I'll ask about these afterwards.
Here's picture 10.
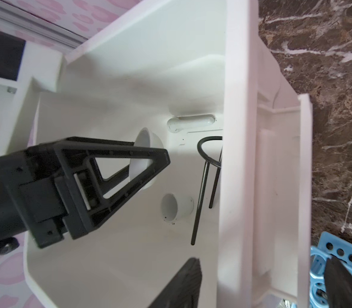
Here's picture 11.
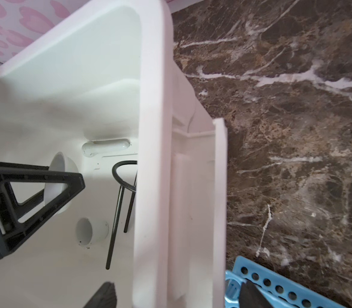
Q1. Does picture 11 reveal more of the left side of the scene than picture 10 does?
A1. no

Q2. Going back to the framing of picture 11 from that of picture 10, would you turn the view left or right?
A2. right

